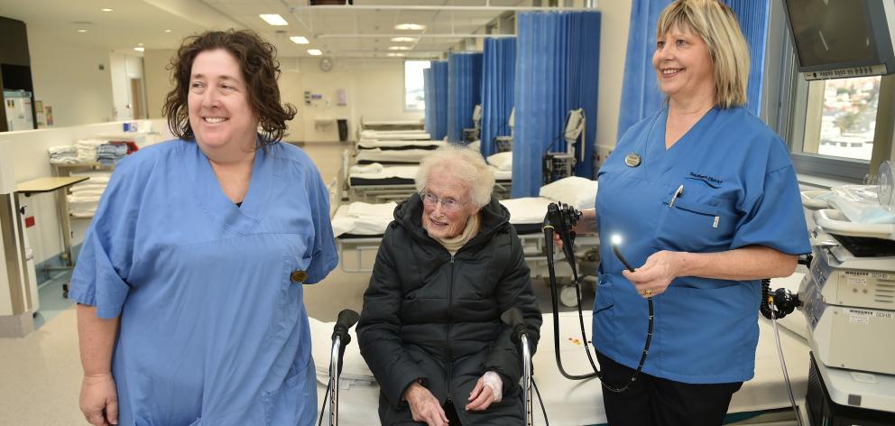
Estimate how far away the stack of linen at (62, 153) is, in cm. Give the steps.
Edges: (48, 155), (76, 153)
True size ≈ 24.9 cm
Size in the image = √((76 - 48)² + (155 - 153)²) = 28 px
Focal length ≈ 610 px
Depth = focal length · true size / size in the image = 610 · 24.9 / 28 = 542.5 cm
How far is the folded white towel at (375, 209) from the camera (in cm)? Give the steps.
Edges: (347, 210), (394, 210)
True size ≈ 33.8 cm
Size in the image = 394 - 347 = 47 px
Depth = focal length · true size / size in the image = 610 · 33.8 / 47 = 438.7 cm
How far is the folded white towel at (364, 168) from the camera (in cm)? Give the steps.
Edges: (349, 169), (383, 167)
True size ≈ 38.5 cm
Size in the image = √((383 - 349)² + (169 - 167)²) = 34 px
Depth = focal length · true size / size in the image = 610 · 38.5 / 34 = 690.7 cm
